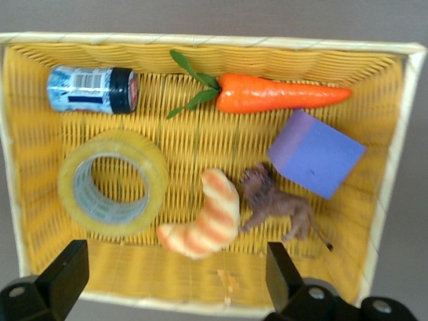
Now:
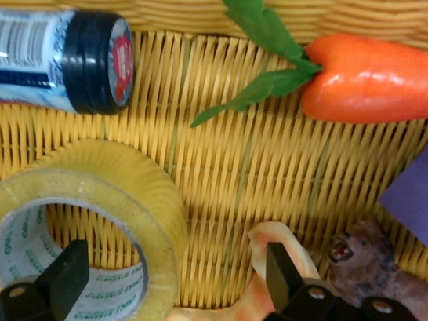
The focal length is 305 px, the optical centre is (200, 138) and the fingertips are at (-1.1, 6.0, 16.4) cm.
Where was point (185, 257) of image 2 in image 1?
[168, 192]
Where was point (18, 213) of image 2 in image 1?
[85, 162]
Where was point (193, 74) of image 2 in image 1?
[167, 93]
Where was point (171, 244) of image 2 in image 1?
[160, 176]
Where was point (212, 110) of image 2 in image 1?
[176, 110]
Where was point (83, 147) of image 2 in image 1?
[112, 132]
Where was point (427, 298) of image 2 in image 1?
[290, 201]
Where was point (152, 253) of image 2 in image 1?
[150, 179]
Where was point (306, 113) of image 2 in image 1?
[220, 109]
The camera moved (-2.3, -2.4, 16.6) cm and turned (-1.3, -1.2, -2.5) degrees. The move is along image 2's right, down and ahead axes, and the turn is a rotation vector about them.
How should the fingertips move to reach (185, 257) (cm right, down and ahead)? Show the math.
Match in image 1: (168, 192)
Lens distortion: small
Corrected for the turn = (168, 192) rotated by (1.3, 1.2, 2.5) degrees = (172, 183)
Disparity in y = 183 - 257 = -74 px
Pixels from centre = 183 - 138 = 45 px
Depth = (focal length * move down - pixels from centre * move ahead) / disparity = (305 * (-2.4) - 45 * 16.6) / (-74) = (-732 - 747) / (-74) = -1479 / (-74) = 20.0 cm
Right of the camera = (x - centre x) * depth / focal length = (185 - 200) * 20.0 / 305 = -1.0 cm
Down from the camera = (y - centre y) * depth / focal length = (257 - 138) * 20.0 / 305 = 7.8 cm
From the fingertips = (right, down, depth) - fingertips = (-1.0, 7.8, 20.0) - (-1.1, 6.0, 16.4) = (0.1, 1.8, 3.6) cm
Between the fingers? no
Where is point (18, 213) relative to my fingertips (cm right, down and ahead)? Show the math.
Match in image 1: (85, 162)
Lens distortion: small
Corrected for the turn = (85, 162) rotated by (1.3, 1.2, 2.5) degrees = (92, 150)
Disparity in x = 92 - 18 = 74 px
Pixels from centre = 92 - 200 = -108 px
Depth = (focal length * move right - pixels from centre * move ahead) / disparity = (305 * (-2.3) - (-108) * 16.6) / 74 = (-701.5 - (-1792.8)) / 74 = 1091.3 / 74 = 14.7 cm
Right of the camera = (x - centre x) * depth / focal length = (18 - 200) * 14.7 / 305 = -8.8 cm
Down from the camera = (y - centre y) * depth / focal length = (213 - 138) * 14.7 / 305 = 3.6 cm
From the fingertips = (right, down, depth) - fingertips = (-8.8, 3.6, 14.7) - (-1.1, 6.0, 16.4) = (-7.7, -2.4, -1.7) cm
Between the fingers? no
